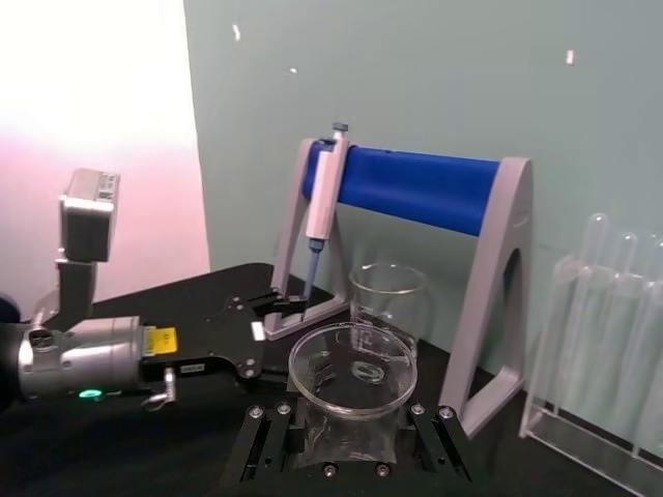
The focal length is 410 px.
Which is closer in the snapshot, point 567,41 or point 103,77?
point 567,41

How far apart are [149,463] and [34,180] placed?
0.707 m

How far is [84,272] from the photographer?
25.9 cm

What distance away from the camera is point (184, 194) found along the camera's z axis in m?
1.008

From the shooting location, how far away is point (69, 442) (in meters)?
0.392

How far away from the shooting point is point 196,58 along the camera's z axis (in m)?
0.904

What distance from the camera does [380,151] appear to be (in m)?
0.450

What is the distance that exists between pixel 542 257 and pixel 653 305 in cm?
10.3

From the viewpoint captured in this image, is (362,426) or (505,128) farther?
(505,128)

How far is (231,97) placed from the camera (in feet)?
2.727

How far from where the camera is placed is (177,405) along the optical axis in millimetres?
444

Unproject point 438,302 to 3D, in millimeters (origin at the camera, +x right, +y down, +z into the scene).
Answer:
(148, 73, 548)

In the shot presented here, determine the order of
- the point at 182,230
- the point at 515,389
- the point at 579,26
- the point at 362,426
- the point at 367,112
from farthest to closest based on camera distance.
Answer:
the point at 182,230 > the point at 367,112 > the point at 515,389 > the point at 579,26 > the point at 362,426

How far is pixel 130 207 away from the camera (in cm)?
94.0

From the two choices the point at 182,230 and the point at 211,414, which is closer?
the point at 211,414

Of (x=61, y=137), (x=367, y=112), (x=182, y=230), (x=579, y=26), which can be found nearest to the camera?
(x=579, y=26)

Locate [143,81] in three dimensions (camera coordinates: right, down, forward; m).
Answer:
(-0.403, -0.365, 0.881)

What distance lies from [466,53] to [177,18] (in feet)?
2.347

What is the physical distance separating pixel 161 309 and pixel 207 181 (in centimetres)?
44.3

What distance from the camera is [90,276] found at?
26.4cm

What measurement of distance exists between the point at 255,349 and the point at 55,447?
0.234 meters

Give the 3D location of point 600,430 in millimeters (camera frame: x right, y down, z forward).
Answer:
(279, 187, 415)

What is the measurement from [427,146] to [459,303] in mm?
204
